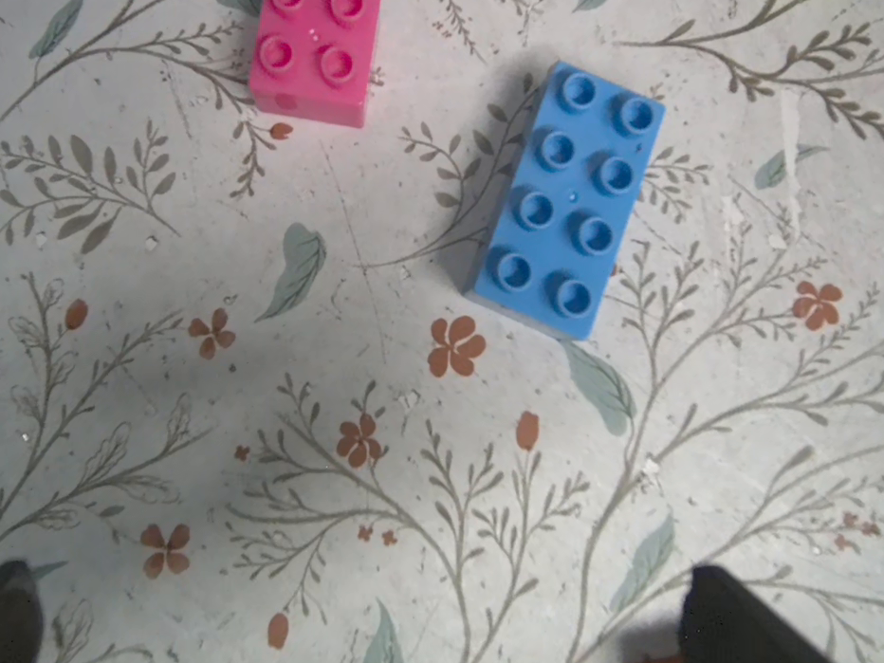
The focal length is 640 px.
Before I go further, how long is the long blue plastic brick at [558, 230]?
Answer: 0.06 meters
